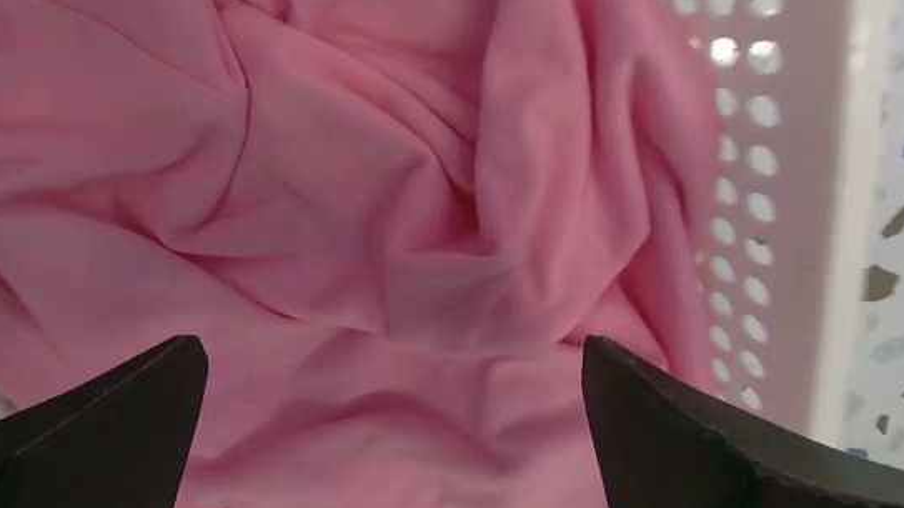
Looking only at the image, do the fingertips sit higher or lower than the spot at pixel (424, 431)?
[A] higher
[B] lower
[A] higher

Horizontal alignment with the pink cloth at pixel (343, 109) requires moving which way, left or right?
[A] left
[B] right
[A] left

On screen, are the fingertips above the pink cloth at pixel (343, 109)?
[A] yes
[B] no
[B] no

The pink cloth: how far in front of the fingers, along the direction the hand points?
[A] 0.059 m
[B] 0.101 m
[A] 0.059 m

